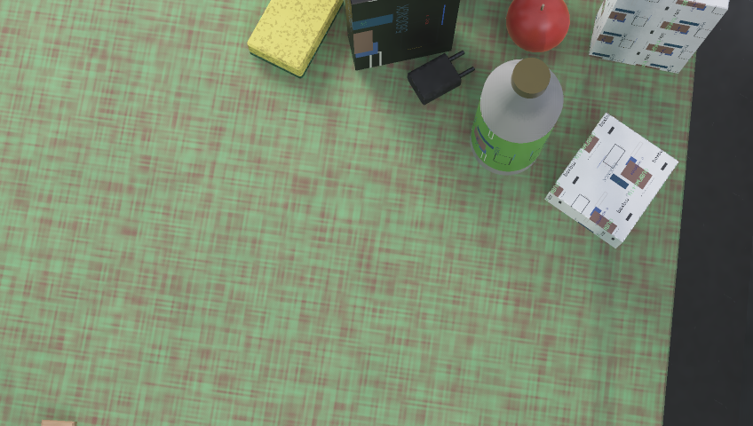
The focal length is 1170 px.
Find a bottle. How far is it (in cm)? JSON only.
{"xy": [515, 115], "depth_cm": 95.6}
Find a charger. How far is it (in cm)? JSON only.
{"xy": [436, 77], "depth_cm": 110.3}
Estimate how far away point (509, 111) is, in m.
0.956
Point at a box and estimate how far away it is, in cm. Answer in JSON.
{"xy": [611, 180], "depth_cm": 106.8}
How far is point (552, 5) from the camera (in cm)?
108.2
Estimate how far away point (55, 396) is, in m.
1.063
